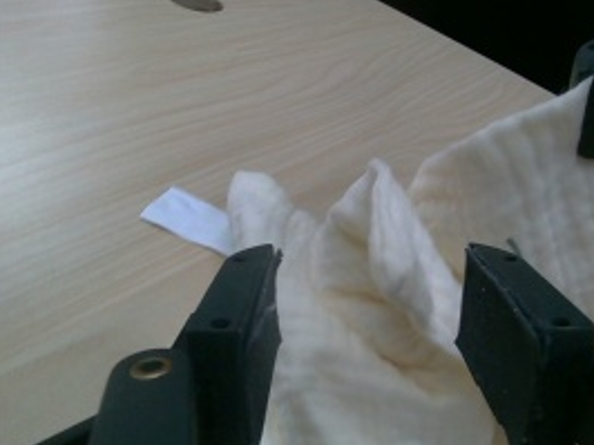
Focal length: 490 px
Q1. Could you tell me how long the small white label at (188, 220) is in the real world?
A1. Roughly 4.4cm.

